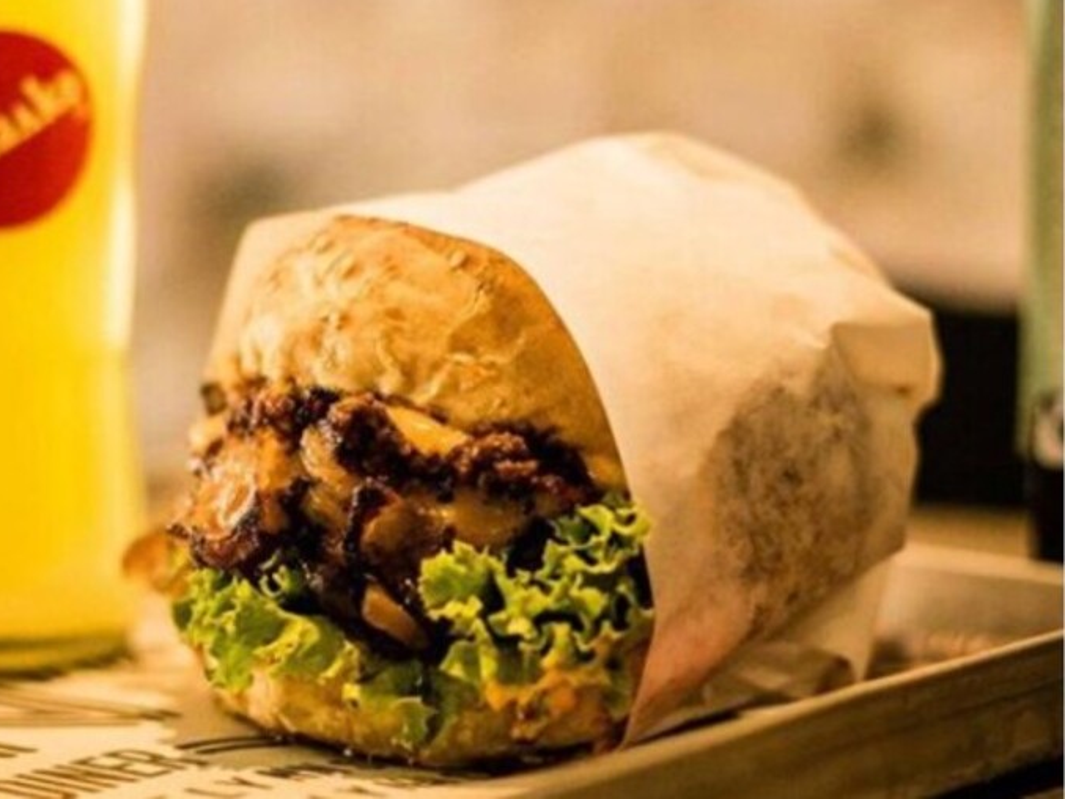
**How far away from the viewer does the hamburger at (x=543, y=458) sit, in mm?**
677 mm

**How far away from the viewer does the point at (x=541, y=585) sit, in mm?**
658 mm

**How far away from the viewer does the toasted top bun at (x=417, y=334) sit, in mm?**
687 mm

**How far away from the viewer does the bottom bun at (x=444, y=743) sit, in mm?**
660 mm

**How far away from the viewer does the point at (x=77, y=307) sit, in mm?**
824 mm

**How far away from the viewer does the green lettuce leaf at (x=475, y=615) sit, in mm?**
650 mm

